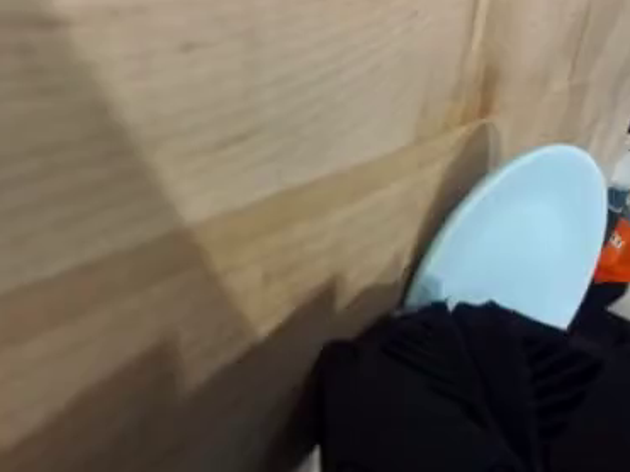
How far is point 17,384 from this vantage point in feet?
0.235

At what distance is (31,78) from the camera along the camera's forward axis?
62 millimetres

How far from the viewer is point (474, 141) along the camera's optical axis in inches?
8.18

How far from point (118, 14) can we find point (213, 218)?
3.5 cm

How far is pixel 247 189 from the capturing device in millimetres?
102

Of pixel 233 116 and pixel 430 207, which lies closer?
pixel 233 116

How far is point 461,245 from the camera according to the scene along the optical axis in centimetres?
20.5

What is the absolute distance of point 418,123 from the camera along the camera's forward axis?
164 millimetres

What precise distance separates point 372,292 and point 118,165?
0.115 meters

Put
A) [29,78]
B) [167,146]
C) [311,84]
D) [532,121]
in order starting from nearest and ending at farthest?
[29,78] → [167,146] → [311,84] → [532,121]

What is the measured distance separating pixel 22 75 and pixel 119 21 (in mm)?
14

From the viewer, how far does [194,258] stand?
0.095 m

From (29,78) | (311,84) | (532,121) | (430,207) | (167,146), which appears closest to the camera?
(29,78)

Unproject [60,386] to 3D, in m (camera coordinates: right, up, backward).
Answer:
(-0.033, -0.019, -0.078)

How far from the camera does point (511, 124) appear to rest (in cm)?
26.2

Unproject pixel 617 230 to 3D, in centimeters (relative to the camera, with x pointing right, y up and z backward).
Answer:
(44.3, 0.8, -91.6)

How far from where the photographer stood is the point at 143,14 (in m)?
0.072

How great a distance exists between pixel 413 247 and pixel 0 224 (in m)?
0.146

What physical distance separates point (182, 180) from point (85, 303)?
0.021 m

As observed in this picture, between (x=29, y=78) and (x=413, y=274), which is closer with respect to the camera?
(x=29, y=78)

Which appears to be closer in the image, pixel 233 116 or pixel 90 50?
pixel 90 50

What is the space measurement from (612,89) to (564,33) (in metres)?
0.320

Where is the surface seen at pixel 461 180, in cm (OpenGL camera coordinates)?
(4.9, 1.8, -21.1)
